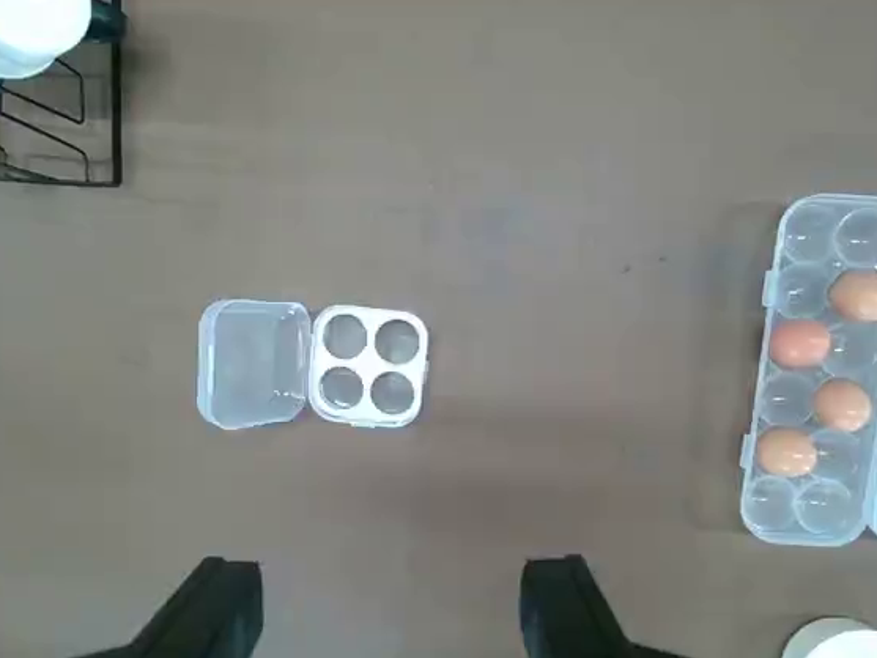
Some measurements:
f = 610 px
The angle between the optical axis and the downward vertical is 4°.
